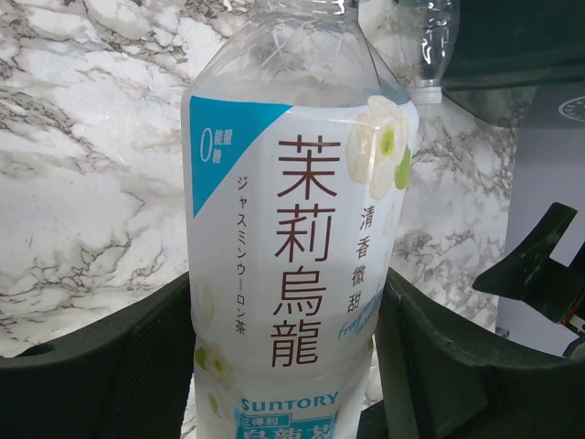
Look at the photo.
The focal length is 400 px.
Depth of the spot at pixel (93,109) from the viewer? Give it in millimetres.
244 millimetres
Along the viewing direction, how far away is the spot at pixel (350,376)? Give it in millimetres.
114 millimetres
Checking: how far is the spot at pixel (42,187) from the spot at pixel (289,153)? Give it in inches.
8.1 inches
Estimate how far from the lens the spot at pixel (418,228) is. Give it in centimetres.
51.8 centimetres
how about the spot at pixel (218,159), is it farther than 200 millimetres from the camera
no
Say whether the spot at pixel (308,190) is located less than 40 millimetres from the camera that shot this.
no
